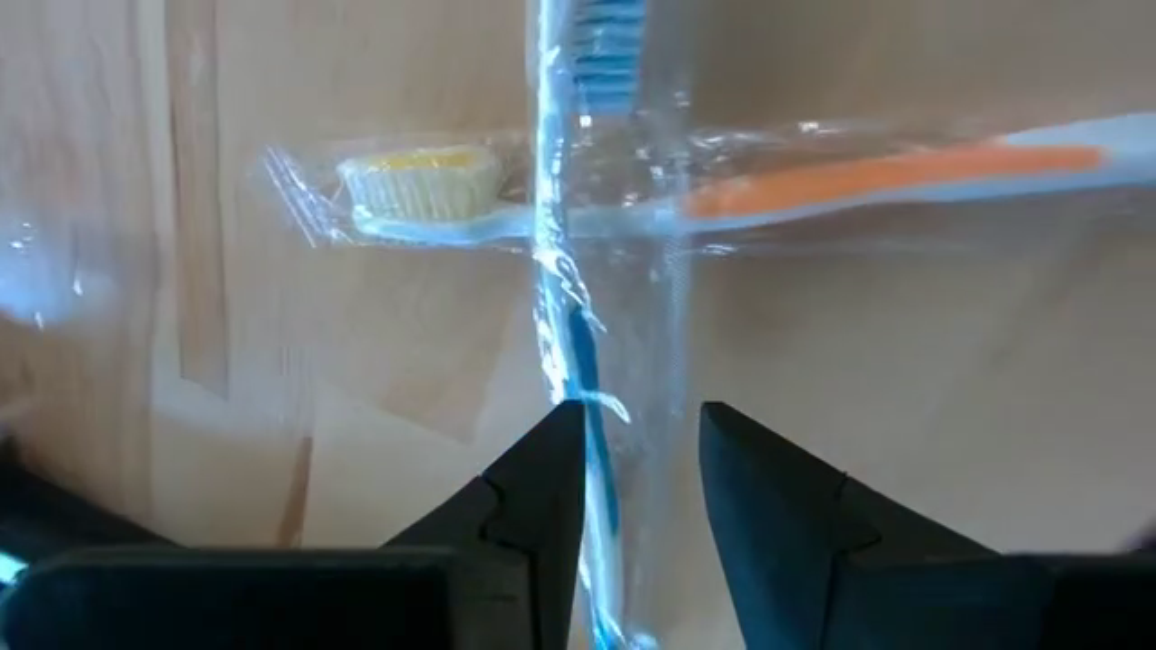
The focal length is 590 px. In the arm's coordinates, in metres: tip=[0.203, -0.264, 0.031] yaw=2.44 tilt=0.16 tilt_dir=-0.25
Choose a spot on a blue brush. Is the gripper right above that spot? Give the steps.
Blue brush: at (578, 343)
Where the gripper would land: (644, 364)
Offset right in the picture ≈ -0.014 m
Offset up in the picture ≈ 0.006 m
Picture right, in the arm's axes = (cos(yaw), sin(yaw)) = (cos(2.44), sin(2.44)) = (-0.764, 0.645)
Picture up, in the arm's axes = (-sin(yaw), cos(yaw)) = (-0.645, -0.764)
Move = offset right * picture right + offset up * picture up = -0.014 * (-0.764, 0.645) + 0.006 * (-0.645, -0.764) = (0.007, -0.014) m
New position = tip + move = (0.203, -0.264) + (0.007, -0.014) = (0.210, -0.278) m
Length of the move = sqrt(0.007^2 + (-0.014)^2) = 0.016 m
Lined up (within 0.02 m)? 0.016 < 0.02, so yes
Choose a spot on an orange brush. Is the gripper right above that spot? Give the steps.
Orange brush: at (867, 172)
Where the gripper would land: (644, 364)
Offset right in the picture ≈ 0.039 m
Offset up in the picture ≈ 0.045 m
Picture right, in the arm's axes = (cos(yaw), sin(yaw)) = (cos(2.44), sin(2.44)) = (-0.764, 0.645)
Picture up, in the arm's axes = (-sin(yaw), cos(yaw)) = (-0.645, -0.764)
Move = offset right * picture right + offset up * picture up = 0.039 * (-0.764, 0.645) + 0.045 * (-0.645, -0.764) = (-0.059, -0.009) m
New position = tip + move = (0.203, -0.264) + (-0.059, -0.009) = (0.144, -0.273) m
Length of the move = sqrt((-0.059)^2 + (-0.009)^2) = 0.060 m
Lined up (within 0.02 m)? 0.060 >= 0.02, so no
